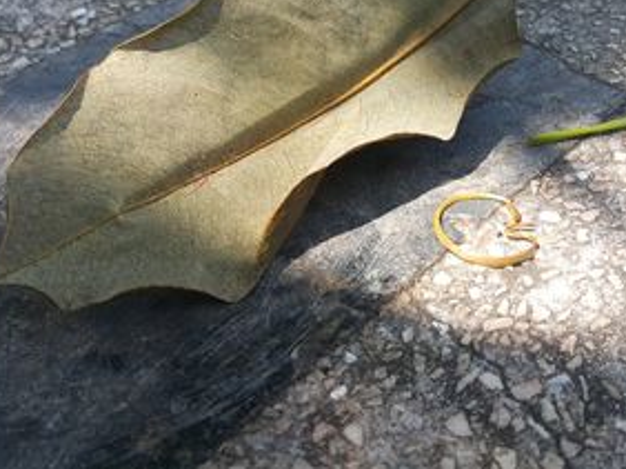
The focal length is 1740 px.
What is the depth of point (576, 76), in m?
0.36
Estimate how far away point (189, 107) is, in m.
0.30
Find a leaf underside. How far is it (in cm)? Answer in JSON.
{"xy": [247, 114], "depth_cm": 30.0}
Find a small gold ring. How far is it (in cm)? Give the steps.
Pixel: (507, 232)
Opposite edges: (433, 214), (538, 247)
Size in pixels = sqrt((538 - 433)**2 + (247 - 214)**2) = 110 px
True size ~ 2.0 cm
Distance = focal length * true size / size in pixels = 1740 * 2.0 / 110 = 31.6 cm
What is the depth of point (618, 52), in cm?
36.7
